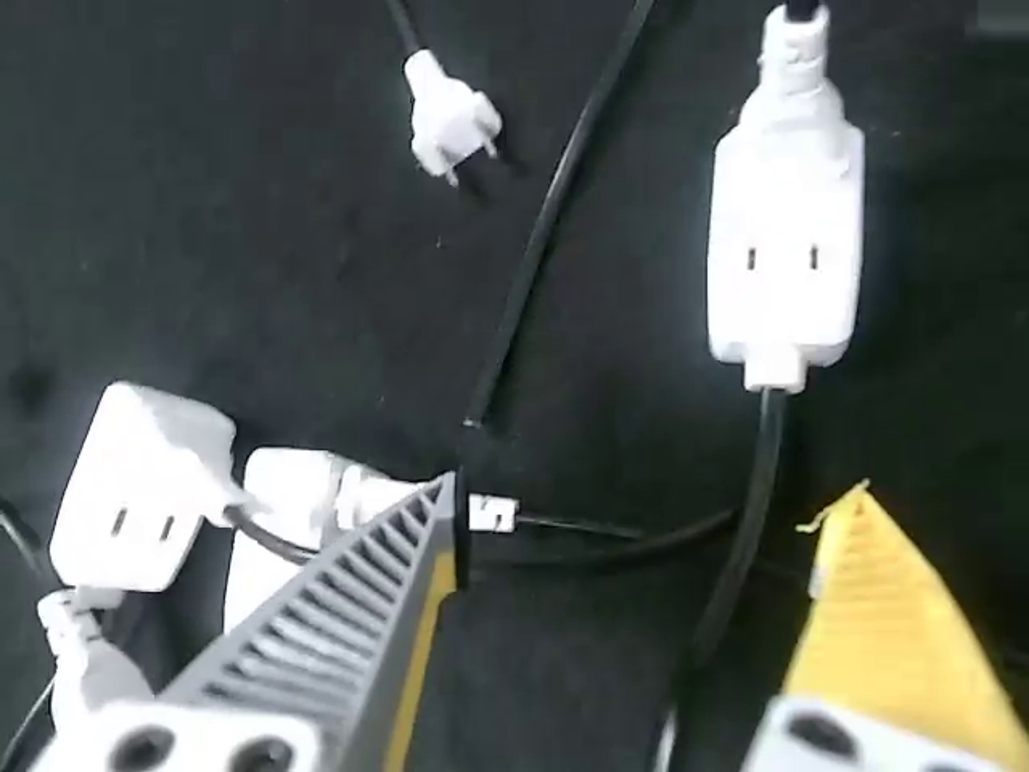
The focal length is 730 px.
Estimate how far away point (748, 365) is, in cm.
15.6
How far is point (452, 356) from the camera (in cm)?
19.3
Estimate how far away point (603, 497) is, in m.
0.170
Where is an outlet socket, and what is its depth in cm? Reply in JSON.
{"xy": [785, 242], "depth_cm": 15.2}
